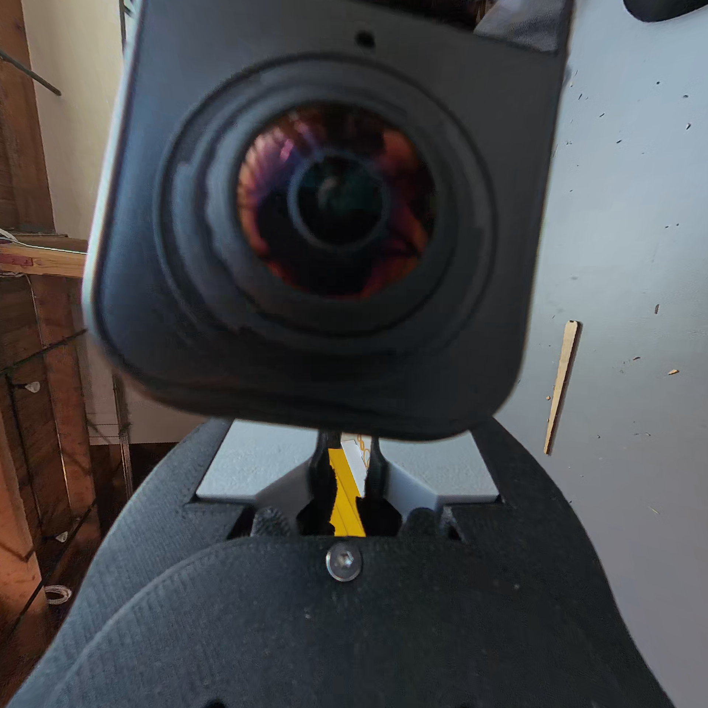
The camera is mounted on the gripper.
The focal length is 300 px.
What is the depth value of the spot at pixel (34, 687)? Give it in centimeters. around 4.2cm
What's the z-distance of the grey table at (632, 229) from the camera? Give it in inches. around 7.4in
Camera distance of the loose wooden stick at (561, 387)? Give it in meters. around 0.225m
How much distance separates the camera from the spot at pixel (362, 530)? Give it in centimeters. around 45.8cm
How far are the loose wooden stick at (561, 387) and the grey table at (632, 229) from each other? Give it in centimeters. around 11.2cm
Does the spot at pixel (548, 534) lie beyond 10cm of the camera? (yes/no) no
